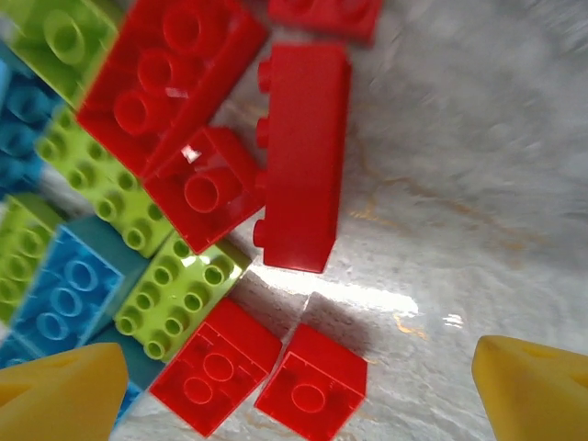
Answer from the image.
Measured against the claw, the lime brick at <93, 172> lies left.
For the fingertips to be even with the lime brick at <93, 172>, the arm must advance 0.067 m.
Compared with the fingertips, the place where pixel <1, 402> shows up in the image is lower.
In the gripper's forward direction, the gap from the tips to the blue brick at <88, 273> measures 0.054 m.
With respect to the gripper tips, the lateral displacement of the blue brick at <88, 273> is 0.086 m to the left.
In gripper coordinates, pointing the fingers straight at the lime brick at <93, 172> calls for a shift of 0.081 m to the left and 0.029 m up.
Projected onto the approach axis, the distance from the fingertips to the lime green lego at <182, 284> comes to 0.053 m.
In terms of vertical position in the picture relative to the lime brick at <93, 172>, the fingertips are further down.
